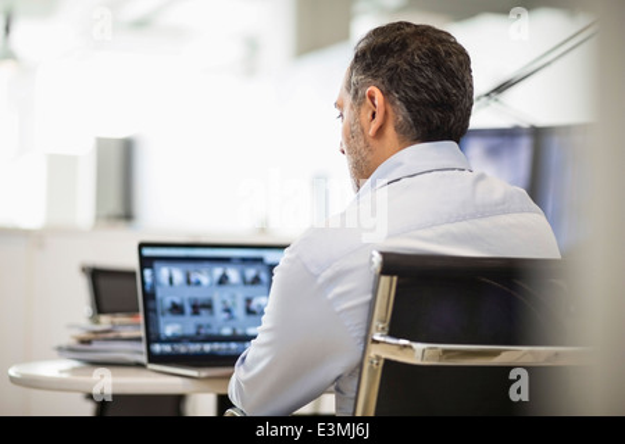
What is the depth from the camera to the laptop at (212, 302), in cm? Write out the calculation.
Opposite edges: (138, 248), (285, 248)
Actual span across the line of sight ≈ 30.5 cm
Span in the image = 285 - 138 = 147 px
Focal length ≈ 820 px
Distance from the camera = focal length × actual span / span in the image = 820 × 30.5 / 147 = 170.1 cm
